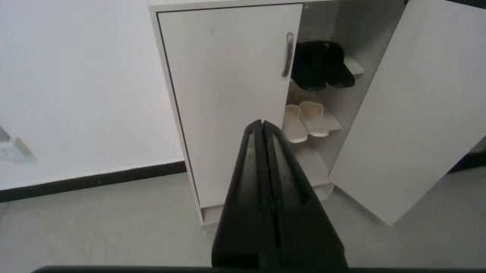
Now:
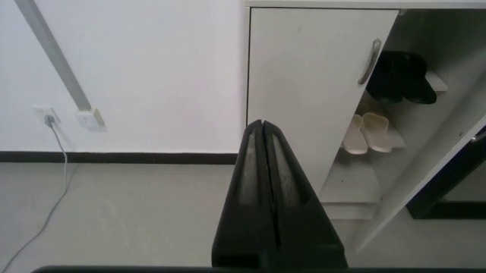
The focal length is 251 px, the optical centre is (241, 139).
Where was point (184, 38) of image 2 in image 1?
[106, 49]
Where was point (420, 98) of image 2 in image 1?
[341, 82]
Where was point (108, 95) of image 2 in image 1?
[30, 120]
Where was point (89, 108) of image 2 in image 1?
[7, 139]
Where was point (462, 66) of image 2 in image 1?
[371, 49]
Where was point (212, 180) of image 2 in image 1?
[166, 191]
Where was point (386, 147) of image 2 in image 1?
[324, 131]
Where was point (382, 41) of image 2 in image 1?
[294, 34]
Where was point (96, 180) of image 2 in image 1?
[33, 216]
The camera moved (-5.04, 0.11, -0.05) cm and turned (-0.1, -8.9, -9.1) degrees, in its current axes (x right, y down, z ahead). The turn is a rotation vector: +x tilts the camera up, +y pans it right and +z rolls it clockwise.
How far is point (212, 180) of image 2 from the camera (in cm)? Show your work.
Same point in image 1: (166, 191)
Lens distortion: small
Without the rotation = (166, 191) rotated by (0.1, 8.9, 9.1) degrees = (200, 180)
Parallax in x = 200 - 212 = -12 px
Pixels from centre = 200 - 241 = -41 px
Depth = (focal length · move right - pixels from centre · move ahead) / parallax = (251 · (-5.04) - (-41) · (-0.05)) / (-12) = (-1265.04 - 2.05) / (-12) = -1267.09 / (-12) = 105.6 cm
